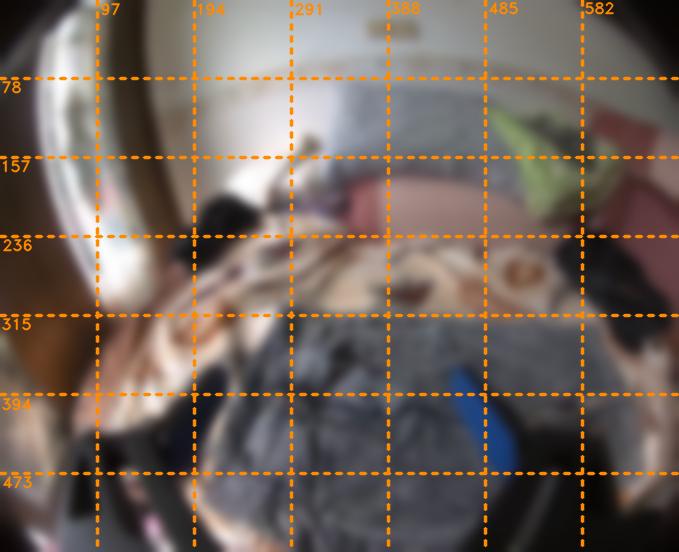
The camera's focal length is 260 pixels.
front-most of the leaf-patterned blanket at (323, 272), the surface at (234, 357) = surface at (234, 357)
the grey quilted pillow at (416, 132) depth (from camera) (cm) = 58
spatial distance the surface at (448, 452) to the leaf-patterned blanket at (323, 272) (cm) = 44
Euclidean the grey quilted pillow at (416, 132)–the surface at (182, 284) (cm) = 75
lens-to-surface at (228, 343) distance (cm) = 42
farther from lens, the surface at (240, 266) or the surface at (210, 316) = surface at (240, 266)
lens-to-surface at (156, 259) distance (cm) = 97
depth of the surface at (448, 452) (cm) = 24
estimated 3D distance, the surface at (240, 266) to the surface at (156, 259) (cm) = 67
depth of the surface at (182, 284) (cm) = 61
